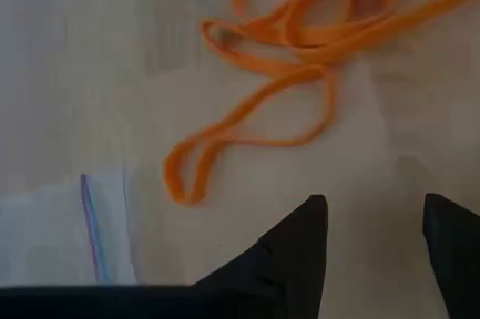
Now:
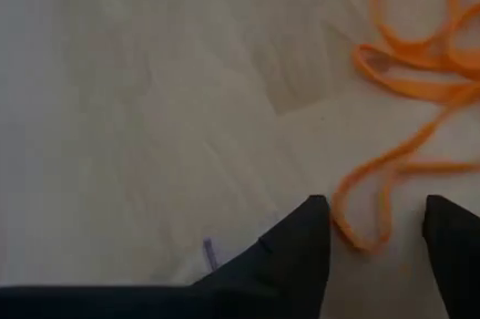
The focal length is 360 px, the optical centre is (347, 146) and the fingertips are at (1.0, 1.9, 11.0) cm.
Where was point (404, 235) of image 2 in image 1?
[218, 193]
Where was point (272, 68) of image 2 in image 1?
[154, 33]
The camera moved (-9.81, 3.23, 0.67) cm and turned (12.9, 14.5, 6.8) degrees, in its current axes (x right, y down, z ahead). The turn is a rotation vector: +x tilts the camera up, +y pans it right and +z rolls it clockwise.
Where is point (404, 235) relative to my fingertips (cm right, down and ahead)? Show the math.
Match in image 1: (218, 193)
Lens distortion: small
Corrected for the turn = (218, 193) rotated by (-12.9, -14.5, -6.8) degrees = (102, 318)
Parallax in x = 102 - 404 = -302 px
Pixels from centre = 102 - 347 = -245 px
Depth = (focal length * move right - pixels from centre * move ahead) / parallax = (360 * (-9.81) - (-245) * 0.67) / (-302) = (-3531.6 - (-164.15)) / (-302) = -3367.45 / (-302) = 11.2 cm
Right of the camera = (x - centre x) * depth / focal length = (404 - 347) * 11.2 / 360 = 1.8 cm
Down from the camera = (y - centre y) * depth / focal length = (235 - 146) * 11.2 / 360 = 2.8 cm
Offset = (right, down, depth) - fingertips = (1.8, 2.8, 11.2) - (1.0, 1.9, 11.0) = (0.8, 0.9, 0.2) cm
Between the fingers? yes
